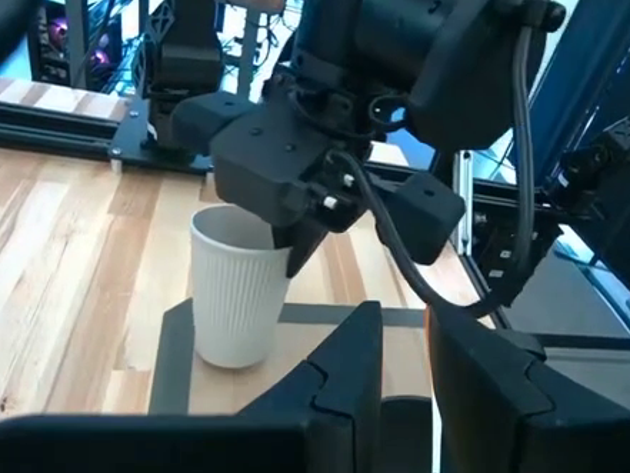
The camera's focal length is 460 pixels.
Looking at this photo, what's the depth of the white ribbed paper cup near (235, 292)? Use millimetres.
Looks like 328 millimetres.

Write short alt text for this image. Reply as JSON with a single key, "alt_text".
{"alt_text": "A black robot arm gripping the rim of a white ribbed cup above a wooden tabletop, seen from another gripper's camera."}

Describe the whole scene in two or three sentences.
A black robot arm reaches over a light wooden tabletop, with its gripper at the rim of a white ribbed cup. Grey strips mark out part of the table beneath it, and the dark fingers of another gripper fill the bottom of the view. Behind them are metal frame rails, cables and other equipment.

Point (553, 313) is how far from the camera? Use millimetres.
Close to 1917 millimetres.

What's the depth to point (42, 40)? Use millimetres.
The camera is 2199 millimetres from point (42, 40).

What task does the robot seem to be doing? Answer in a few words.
Handling a cup with a gripper

